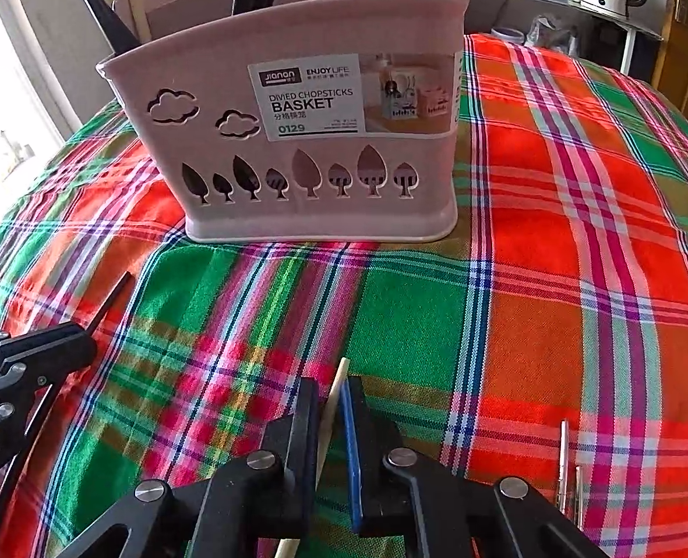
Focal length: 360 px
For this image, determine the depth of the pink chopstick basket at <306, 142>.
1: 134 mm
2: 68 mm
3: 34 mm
1: 134 mm
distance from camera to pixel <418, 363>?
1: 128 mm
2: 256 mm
1: 128 mm
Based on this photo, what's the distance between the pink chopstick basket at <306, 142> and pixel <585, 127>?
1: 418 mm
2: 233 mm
2: 233 mm
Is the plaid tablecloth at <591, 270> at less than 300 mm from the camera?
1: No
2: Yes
2: Yes
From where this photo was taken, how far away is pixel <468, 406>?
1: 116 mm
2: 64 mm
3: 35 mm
1: 116 mm
